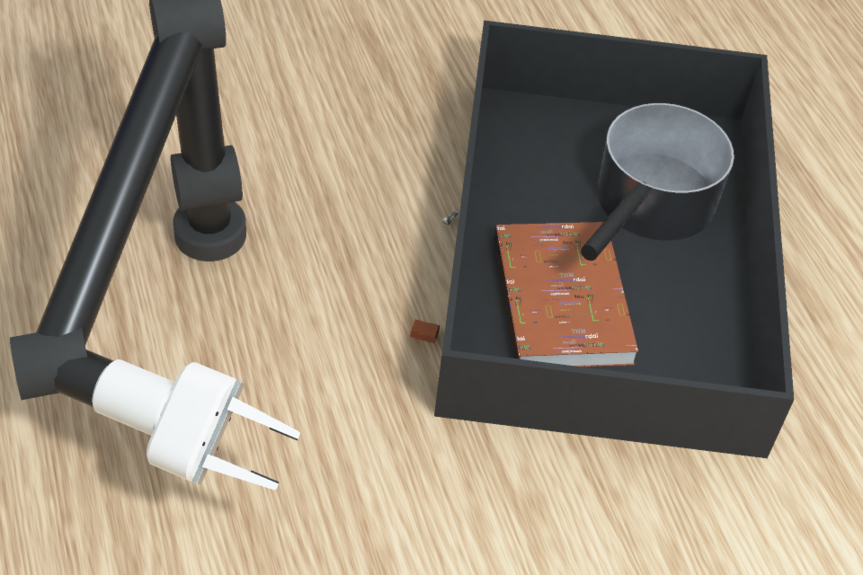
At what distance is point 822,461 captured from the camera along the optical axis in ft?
5.526

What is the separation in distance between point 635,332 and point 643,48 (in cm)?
44.0

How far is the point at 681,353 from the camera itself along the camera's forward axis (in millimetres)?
1772

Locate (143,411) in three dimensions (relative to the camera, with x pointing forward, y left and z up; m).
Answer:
(1.488, 0.304, -0.131)

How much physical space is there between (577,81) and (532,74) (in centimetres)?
6.6

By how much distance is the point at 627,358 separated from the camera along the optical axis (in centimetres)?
174.5

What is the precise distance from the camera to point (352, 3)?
2177 millimetres

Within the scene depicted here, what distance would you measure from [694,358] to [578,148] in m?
0.387

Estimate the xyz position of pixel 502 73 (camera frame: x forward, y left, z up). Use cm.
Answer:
(204.2, -10.2, 31.0)

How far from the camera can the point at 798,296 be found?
6.075ft

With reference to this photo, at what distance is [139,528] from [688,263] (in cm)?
79.0

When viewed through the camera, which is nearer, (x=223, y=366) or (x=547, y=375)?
(x=547, y=375)

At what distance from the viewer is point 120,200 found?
1567mm

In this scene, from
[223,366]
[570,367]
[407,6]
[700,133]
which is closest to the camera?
[570,367]

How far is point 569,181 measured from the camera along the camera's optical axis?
1955mm

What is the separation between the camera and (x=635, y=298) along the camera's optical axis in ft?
5.987

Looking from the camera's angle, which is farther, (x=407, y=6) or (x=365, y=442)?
(x=407, y=6)
